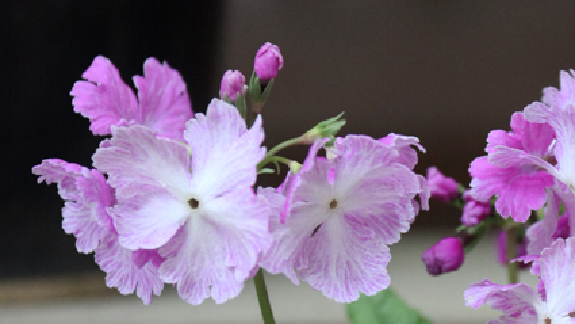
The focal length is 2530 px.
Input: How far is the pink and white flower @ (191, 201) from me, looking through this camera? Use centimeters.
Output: 52.2cm
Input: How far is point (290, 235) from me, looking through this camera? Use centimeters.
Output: 52.2cm
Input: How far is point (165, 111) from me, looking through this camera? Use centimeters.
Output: 57.3cm
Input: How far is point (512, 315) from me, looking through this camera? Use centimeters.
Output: 53.3cm
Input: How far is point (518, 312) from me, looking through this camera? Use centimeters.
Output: 53.4cm
